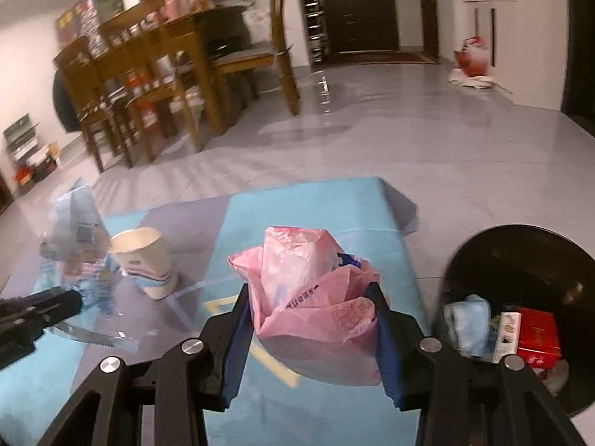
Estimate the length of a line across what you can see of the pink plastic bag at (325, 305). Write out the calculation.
Actual size: about 4.5 cm
Endpoints: (251, 306), (374, 305)
Size in the image = sqrt((374 - 251)^2 + (306 - 305)^2) = 123 px
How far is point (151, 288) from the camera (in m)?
0.305
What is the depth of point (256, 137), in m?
1.524
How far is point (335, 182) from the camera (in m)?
0.454
